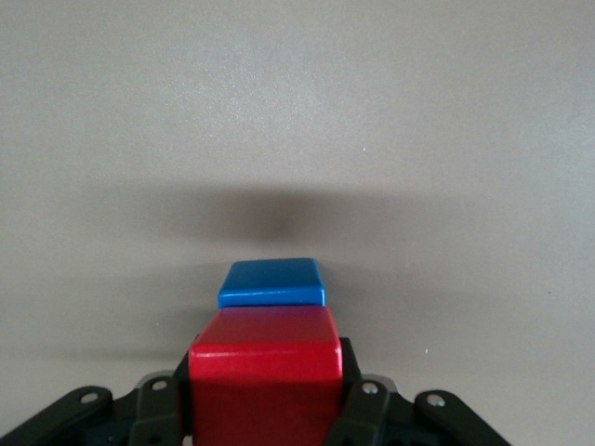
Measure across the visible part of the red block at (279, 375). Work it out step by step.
Actual size ≈ 4.9 cm
Opposite edges: (190, 375), (341, 375)
Size in pixels = 341 − 190 = 151 px
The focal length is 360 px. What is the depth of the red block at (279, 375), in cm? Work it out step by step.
Distance from the camera = focal length × actual size / size in pixels = 360 × 4.9 / 151 = 11.7 cm
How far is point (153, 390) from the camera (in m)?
0.112
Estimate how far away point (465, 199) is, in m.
0.209
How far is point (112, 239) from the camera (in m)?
0.204
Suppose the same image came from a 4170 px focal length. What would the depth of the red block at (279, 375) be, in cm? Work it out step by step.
Distance from the camera = focal length × actual size / size in pixels = 4170 × 4.9 / 151 = 135.3 cm
